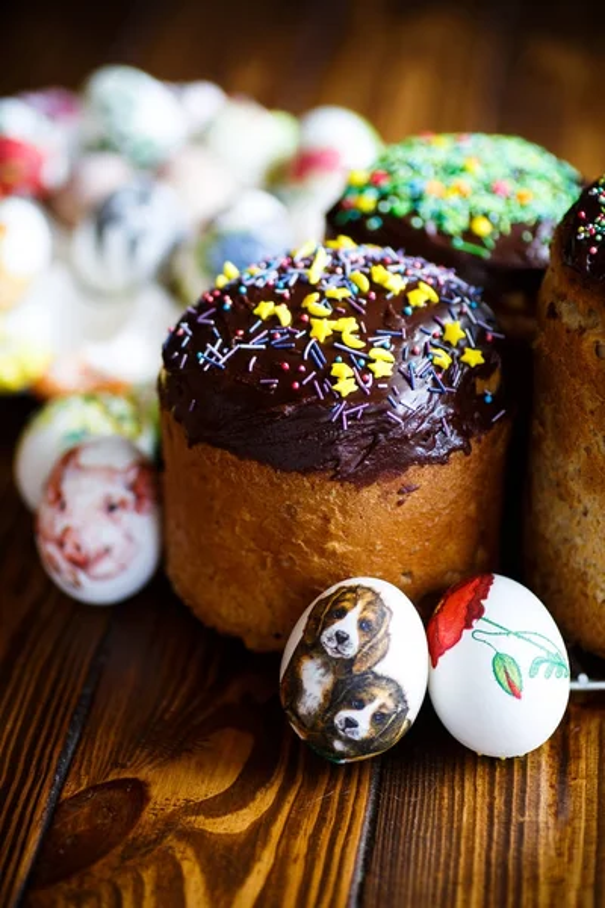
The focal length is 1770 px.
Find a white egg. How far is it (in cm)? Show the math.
Location: (496, 666)
Opposite edges: (478, 575), (516, 755)
Apparent size = √((516 − 478)² + (755 − 575)²) = 184 px
True size ≈ 5.6 cm
Distance = focal length × true size ÷ apparent size = 1770 × 5.6 ÷ 184 = 53.9 cm
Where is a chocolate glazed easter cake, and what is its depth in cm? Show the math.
Location: (330, 435)
Opposite edges: (212, 625), (433, 265)
Apparent size = √((433 − 212)² + (625 − 265)²) = 422 px
True size ≈ 13.7 cm
Distance = focal length × true size ÷ apparent size = 1770 × 13.7 ÷ 422 = 57.5 cm
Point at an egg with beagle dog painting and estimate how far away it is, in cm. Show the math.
Location: (354, 669)
Opposite edges: (335, 761), (375, 578)
Apparent size = √((375 − 335)² + (761 − 578)²) = 187 px
True size ≈ 5.7 cm
Distance = focal length × true size ÷ apparent size = 1770 × 5.7 ÷ 187 = 54.0 cm
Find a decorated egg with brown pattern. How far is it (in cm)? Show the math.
Location: (100, 521)
Opposite edges: (96, 604), (105, 438)
Apparent size = √((105 − 96)² + (604 − 438)²) = 166 px
True size ≈ 5.8 cm
Distance = focal length × true size ÷ apparent size = 1770 × 5.8 ÷ 166 = 61.8 cm
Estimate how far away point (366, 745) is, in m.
0.540
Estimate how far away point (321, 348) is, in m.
0.562
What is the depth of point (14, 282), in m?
0.731
